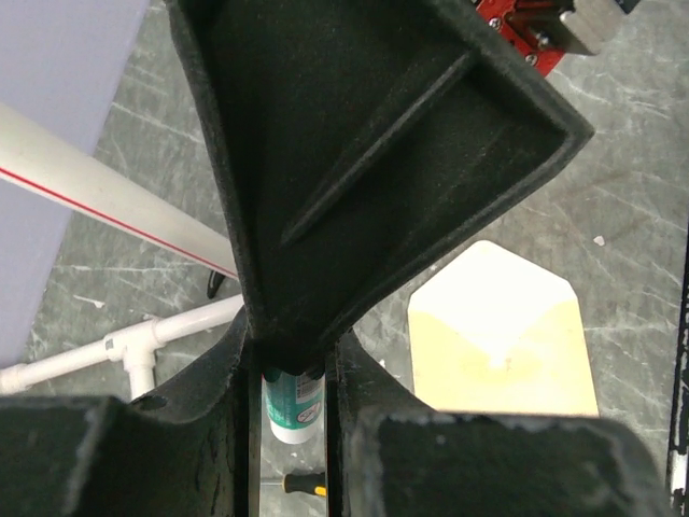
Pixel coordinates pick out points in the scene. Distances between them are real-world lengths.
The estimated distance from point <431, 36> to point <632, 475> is 2.5 inches.
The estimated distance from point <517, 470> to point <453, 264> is 18.3 inches.
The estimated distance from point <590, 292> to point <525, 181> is 17.0 inches.
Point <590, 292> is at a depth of 17.9 inches.
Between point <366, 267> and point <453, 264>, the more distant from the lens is point <453, 264>.
